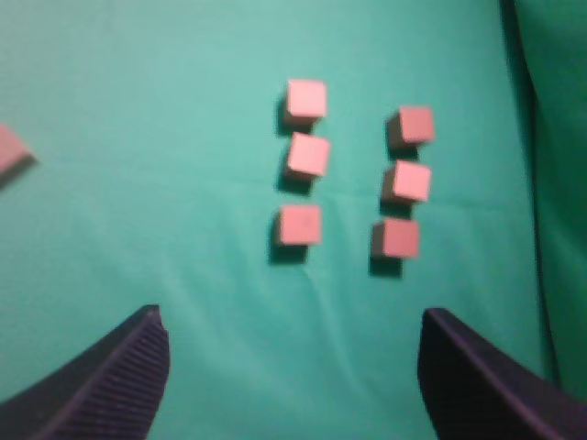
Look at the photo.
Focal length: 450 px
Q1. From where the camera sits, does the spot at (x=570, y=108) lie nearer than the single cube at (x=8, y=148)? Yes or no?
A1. no

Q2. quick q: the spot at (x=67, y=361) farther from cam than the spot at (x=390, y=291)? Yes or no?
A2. no

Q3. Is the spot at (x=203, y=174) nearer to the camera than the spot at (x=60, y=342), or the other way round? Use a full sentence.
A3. Looking at the spot at (x=60, y=342) and the spot at (x=203, y=174), what sits nearer the lens is the spot at (x=60, y=342).

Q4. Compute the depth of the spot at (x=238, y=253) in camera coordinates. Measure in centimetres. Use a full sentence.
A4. The camera depth at the spot at (x=238, y=253) is 35.7cm.

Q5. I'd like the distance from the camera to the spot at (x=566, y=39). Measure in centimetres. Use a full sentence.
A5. The spot at (x=566, y=39) appears at a camera distance of 40.2cm.

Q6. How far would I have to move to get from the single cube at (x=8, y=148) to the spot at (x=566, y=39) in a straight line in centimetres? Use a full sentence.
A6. The distance of the single cube at (x=8, y=148) from the spot at (x=566, y=39) is about 45.8cm.

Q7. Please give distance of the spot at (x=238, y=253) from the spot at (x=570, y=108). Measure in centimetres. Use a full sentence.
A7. The spot at (x=238, y=253) and the spot at (x=570, y=108) are 31.4cm apart.

